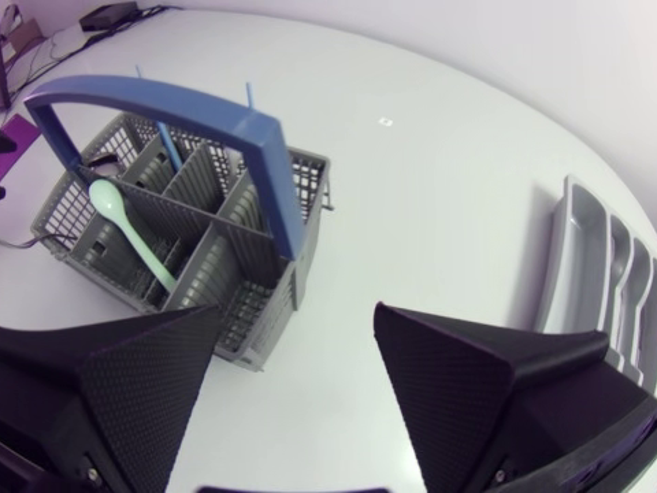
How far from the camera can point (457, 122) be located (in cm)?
43.1

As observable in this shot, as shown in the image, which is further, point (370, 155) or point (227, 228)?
point (370, 155)

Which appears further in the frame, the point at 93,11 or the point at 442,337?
the point at 93,11

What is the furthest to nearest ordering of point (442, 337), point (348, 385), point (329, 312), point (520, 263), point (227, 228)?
point (520, 263), point (329, 312), point (348, 385), point (227, 228), point (442, 337)

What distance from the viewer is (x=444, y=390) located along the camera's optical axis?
0.230 ft

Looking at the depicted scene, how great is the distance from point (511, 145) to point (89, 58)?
3.205ft

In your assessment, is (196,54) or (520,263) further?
(196,54)

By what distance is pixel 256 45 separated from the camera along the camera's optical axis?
507 mm

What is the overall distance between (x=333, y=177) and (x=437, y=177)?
0.134m

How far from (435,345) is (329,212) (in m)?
0.270

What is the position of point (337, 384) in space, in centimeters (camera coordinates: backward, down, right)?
(-25.7, 12.2, 1.0)

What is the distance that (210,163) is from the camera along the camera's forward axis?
0.256 meters

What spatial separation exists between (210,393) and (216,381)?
0.014 meters

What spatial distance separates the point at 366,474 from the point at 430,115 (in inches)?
18.41

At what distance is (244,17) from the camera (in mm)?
587

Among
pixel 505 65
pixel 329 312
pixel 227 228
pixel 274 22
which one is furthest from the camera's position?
pixel 274 22

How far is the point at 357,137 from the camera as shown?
39.4cm

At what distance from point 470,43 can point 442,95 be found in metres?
0.161

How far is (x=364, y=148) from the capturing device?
385 mm

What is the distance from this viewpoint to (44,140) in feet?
1.231

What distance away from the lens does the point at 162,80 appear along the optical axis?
44.9cm

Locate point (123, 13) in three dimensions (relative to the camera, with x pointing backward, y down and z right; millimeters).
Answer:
(-589, -712, -609)

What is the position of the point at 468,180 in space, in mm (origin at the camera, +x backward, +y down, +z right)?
(-376, -85, 187)
